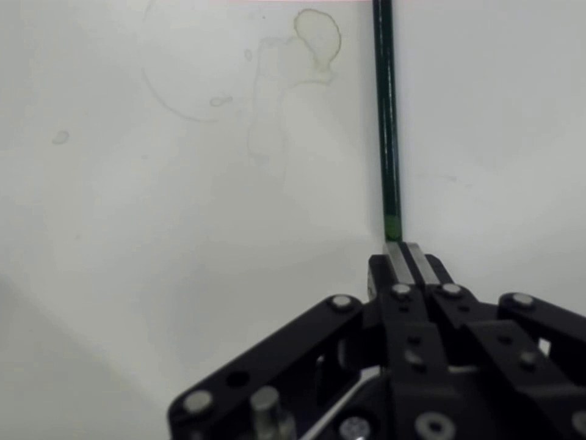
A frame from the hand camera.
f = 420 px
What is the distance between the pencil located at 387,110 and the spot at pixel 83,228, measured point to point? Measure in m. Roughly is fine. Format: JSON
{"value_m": 0.14}
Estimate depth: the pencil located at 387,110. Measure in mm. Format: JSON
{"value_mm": 162}
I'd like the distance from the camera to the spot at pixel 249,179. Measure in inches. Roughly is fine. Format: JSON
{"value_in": 7}
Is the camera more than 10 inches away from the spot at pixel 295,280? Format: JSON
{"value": false}
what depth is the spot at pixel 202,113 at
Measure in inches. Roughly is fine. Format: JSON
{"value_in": 7}
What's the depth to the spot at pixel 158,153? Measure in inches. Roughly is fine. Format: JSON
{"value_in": 7}
